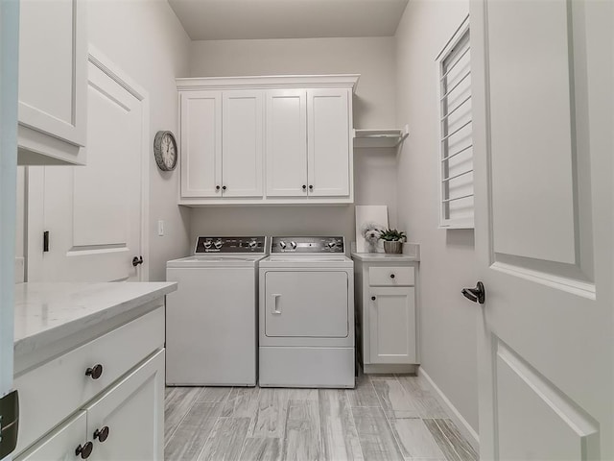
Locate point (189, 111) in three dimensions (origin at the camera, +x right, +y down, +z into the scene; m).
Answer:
(-1.00, -1.01, 2.59)

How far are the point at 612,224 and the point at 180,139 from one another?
2735 mm

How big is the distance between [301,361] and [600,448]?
6.00 feet

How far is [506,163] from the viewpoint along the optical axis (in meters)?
0.73

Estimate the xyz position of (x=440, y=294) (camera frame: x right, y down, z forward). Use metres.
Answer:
(0.81, 0.39, 1.85)

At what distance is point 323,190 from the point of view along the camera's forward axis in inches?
99.8

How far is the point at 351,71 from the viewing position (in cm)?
286

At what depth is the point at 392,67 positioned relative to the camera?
285 centimetres

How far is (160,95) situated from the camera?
229 cm

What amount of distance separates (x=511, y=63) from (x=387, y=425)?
68.9 inches

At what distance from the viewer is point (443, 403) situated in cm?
179

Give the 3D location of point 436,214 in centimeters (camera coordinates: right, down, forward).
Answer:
(81, -10, 189)

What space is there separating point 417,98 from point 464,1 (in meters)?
0.78

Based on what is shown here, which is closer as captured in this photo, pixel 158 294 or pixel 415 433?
pixel 158 294

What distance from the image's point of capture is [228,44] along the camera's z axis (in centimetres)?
289

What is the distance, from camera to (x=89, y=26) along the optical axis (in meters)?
1.52

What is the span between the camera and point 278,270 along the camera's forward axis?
2174 millimetres

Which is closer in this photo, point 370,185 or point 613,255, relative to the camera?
point 613,255

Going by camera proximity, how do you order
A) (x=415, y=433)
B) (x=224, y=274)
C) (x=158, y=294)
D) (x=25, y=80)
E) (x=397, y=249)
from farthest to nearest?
(x=397, y=249), (x=224, y=274), (x=415, y=433), (x=158, y=294), (x=25, y=80)

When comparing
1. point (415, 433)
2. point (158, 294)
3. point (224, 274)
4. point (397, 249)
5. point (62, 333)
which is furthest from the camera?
point (397, 249)

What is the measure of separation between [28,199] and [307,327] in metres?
1.66

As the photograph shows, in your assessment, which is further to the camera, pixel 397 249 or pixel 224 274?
pixel 397 249

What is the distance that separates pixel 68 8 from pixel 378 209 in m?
2.41
